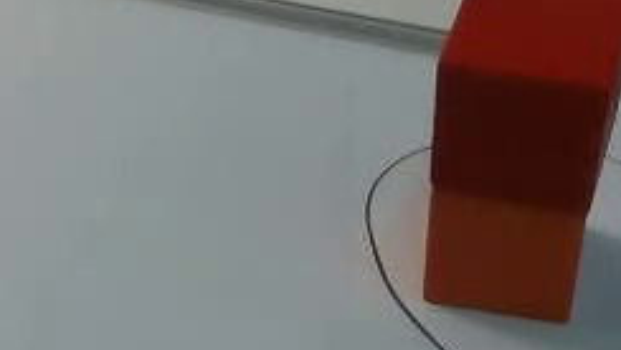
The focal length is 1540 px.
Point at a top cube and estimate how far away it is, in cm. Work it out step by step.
Location: (531, 62)
Edges: (440, 70), (617, 102)
Size in the image = sqrt((617 - 440)^2 + (102 - 70)^2) = 180 px
True size: about 5.0 cm
Depth = focal length * true size / size in the image = 1540 * 5.0 / 180 = 42.8 cm
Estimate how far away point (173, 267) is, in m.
0.54
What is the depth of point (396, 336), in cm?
51.0
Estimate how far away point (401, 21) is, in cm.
63.0
